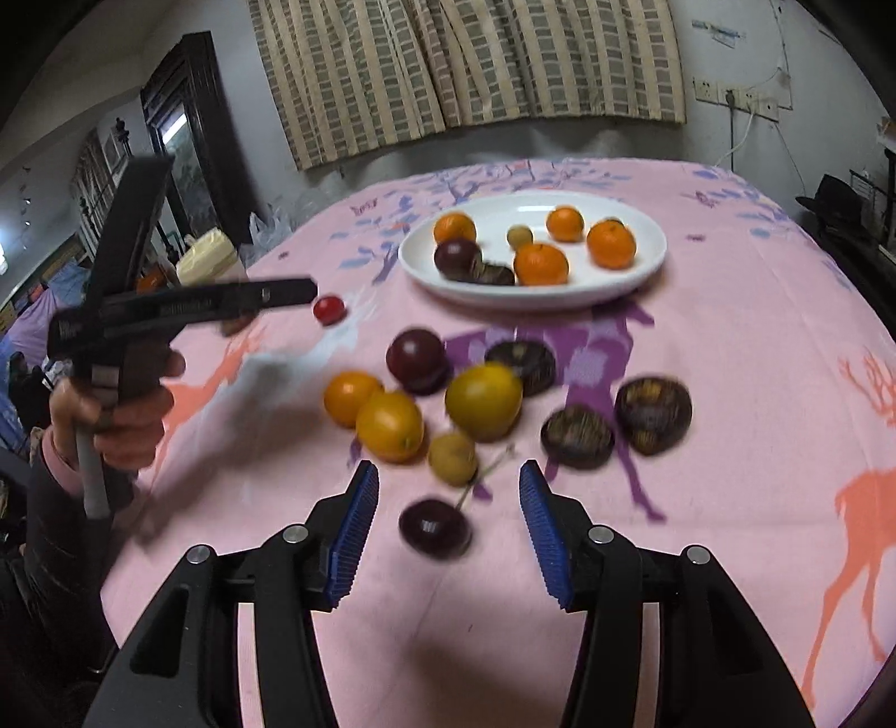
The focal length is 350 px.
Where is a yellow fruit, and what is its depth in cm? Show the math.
Pixel: (484, 401)
Edges: (457, 427), (516, 375)
Size in the image = sqrt((516 - 457)^2 + (427 - 375)^2) = 79 px
True size ≈ 4.0 cm
Depth = focal length * true size / size in the image = 350 * 4.0 / 79 = 17.7 cm
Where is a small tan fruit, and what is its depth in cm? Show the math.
Pixel: (453, 458)
Edges: (445, 432), (461, 487)
Size in the image = sqrt((461 - 445)^2 + (487 - 432)^2) = 57 px
True size ≈ 2.8 cm
Depth = focal length * true size / size in the image = 350 * 2.8 / 57 = 17.2 cm
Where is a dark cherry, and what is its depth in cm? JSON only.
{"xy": [434, 528], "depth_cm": 13.2}
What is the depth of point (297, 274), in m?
0.44
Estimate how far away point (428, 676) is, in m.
0.10
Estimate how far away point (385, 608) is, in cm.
12.8
